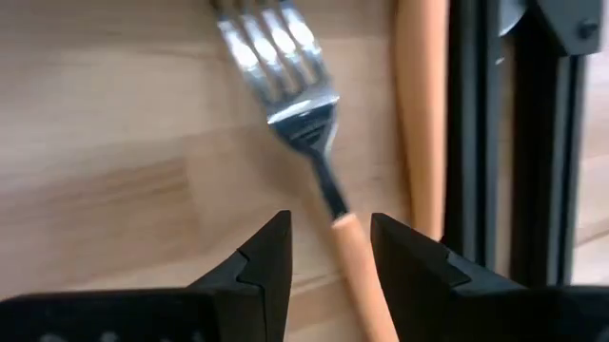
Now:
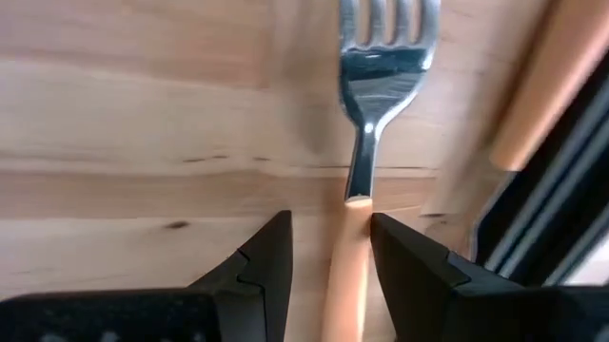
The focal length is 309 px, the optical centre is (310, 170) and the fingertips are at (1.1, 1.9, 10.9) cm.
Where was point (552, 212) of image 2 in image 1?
[504, 249]
